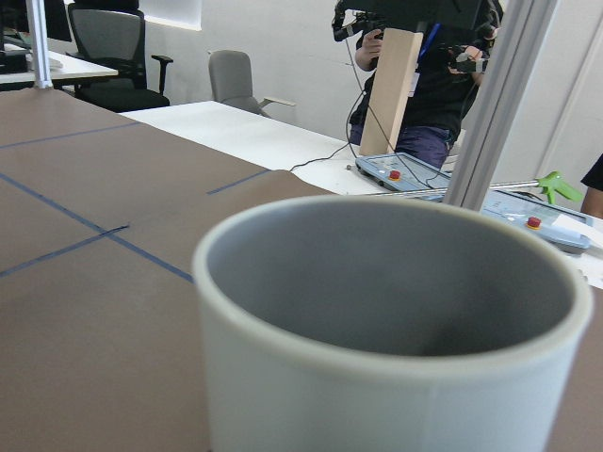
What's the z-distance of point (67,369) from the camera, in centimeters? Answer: 40.0
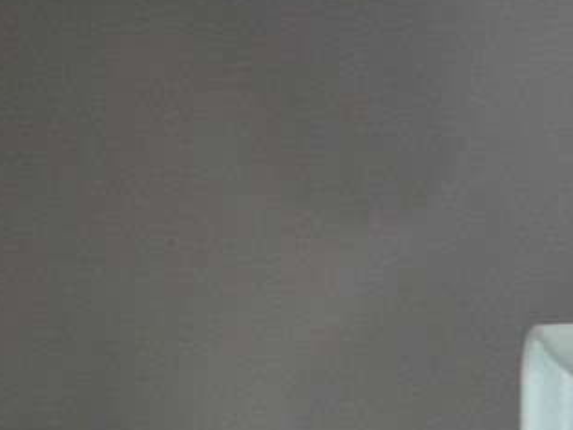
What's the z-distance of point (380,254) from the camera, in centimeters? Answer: 35.7
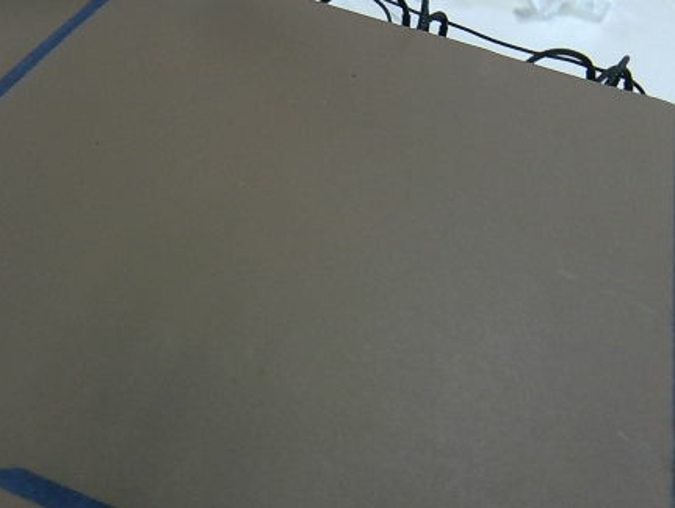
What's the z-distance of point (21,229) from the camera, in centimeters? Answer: 34.2
